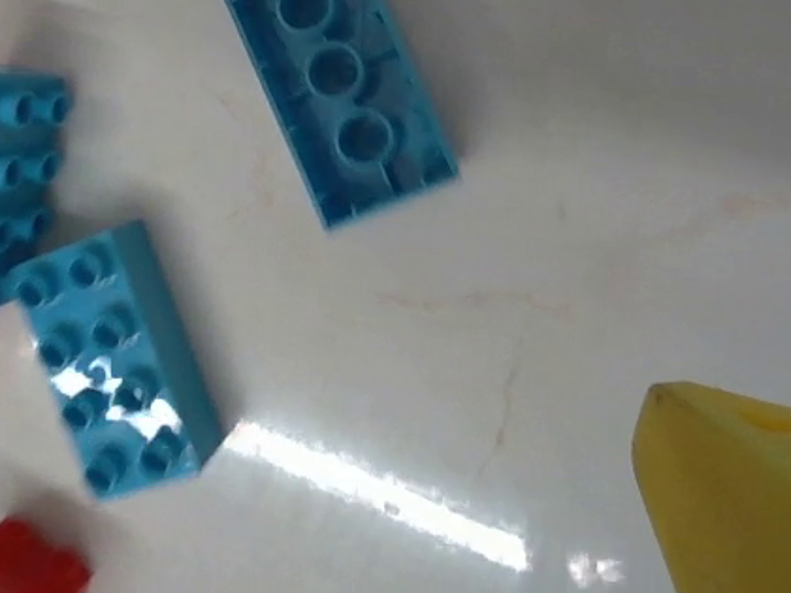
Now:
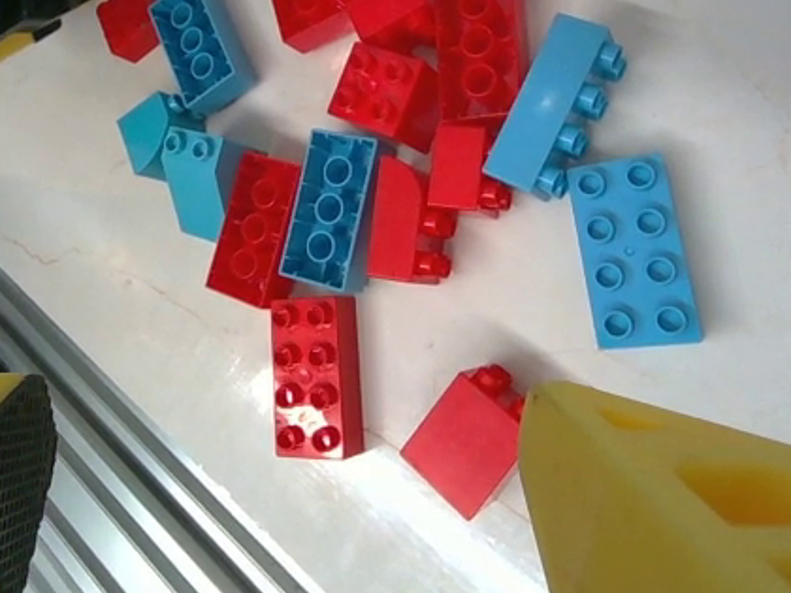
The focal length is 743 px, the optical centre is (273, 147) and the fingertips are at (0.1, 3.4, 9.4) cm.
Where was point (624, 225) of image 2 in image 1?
[82, 340]
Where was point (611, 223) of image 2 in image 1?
[66, 340]
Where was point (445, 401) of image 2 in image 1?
out of view
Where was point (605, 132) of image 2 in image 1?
[71, 192]
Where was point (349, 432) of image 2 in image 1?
out of view
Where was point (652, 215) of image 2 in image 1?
[113, 319]
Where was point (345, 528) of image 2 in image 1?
out of view
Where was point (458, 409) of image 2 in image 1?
out of view
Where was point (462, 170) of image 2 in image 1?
out of view
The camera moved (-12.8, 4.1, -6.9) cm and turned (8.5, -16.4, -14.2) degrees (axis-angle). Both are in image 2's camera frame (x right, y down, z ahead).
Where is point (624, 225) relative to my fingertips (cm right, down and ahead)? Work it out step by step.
Same point in image 1: (82, 340)
Lens distortion: small
Without the rotation = (82, 340) rotated by (-8.5, 16.4, 14.2) degrees = (238, 424)
Disparity in x = 238 - 624 = -386 px
Pixels from centre = 238 - 273 = -35 px
Depth = (focal length * move right - pixels from centre * move ahead) / disparity = (743 * (-12.8) - (-35) * (-6.9)) / (-386) = (-9510.4 - 241.5) / (-386) = -9751.9 / (-386) = 25.3 cm
Right of the camera = (x - centre x) * depth / focal length = (624 - 273) * 25.3 / 743 = 12.0 cm
Down from the camera = (y - centre y) * depth / focal length = (225 - 147) * 25.3 / 743 = 2.7 cm
Offset = (right, down, depth) - fingertips = (12.0, 2.7, 25.3) - (0.1, 3.4, 9.4) = (11.9, -0.7, 15.9) cm
Would the fingertips close on that exact spot? no
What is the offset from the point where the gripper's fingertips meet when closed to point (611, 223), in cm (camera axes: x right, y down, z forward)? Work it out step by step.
Same point in image 1: (66, 340)
Lens distortion: small
Without the rotation = (66, 340) rotated by (-8.5, 16.4, 14.2) degrees = (224, 419)
Disparity in x = 224 - 611 = -387 px
Pixels from centre = 224 - 273 = -49 px
Depth = (focal length * move right - pixels from centre * move ahead) / disparity = (743 * (-12.8) - (-49) * (-6.9)) / (-387) = (-9510.4 - 338.1) / (-387) = -9848.5 / (-387) = 25.4 cm
Right of the camera = (x - centre x) * depth / focal length = (611 - 273) * 25.4 / 743 = 11.6 cm
Down from the camera = (y - centre y) * depth / focal length = (223 - 147) * 25.4 / 743 = 2.6 cm
Offset = (right, down, depth) - fingertips = (11.6, 2.6, 25.4) - (0.1, 3.4, 9.4) = (11.5, -0.8, 16.0) cm
Would the fingertips close on that exact spot? no
